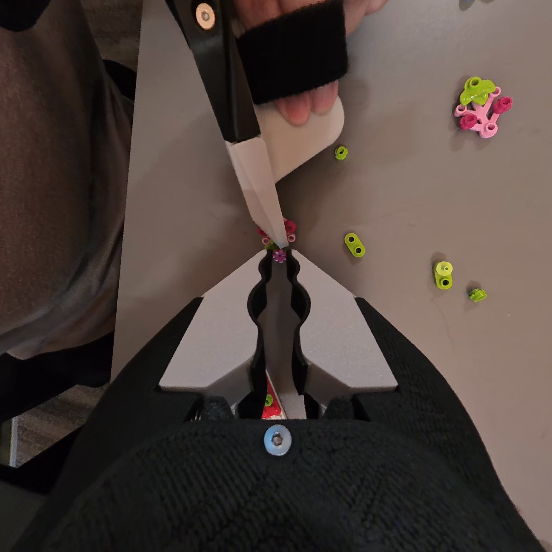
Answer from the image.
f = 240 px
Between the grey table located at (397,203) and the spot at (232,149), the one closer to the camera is the spot at (232,149).
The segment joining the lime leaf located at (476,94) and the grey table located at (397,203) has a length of 6.3 cm.
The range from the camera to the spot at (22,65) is 14.0 cm.
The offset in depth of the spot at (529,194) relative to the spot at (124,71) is -21.6 cm.
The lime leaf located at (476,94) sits 12.2 cm from the camera.
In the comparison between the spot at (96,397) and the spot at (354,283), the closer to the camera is the spot at (354,283).
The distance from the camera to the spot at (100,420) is 5.9 cm.
